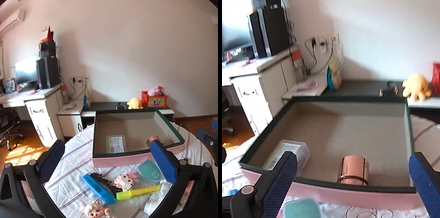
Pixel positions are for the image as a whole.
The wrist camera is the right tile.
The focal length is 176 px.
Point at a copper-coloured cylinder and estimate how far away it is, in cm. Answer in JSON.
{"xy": [352, 169], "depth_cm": 23.4}
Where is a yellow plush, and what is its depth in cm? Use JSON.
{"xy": [416, 86], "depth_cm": 103.0}
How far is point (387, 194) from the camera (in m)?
0.191
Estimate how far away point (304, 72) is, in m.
1.394
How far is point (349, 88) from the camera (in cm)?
126.5
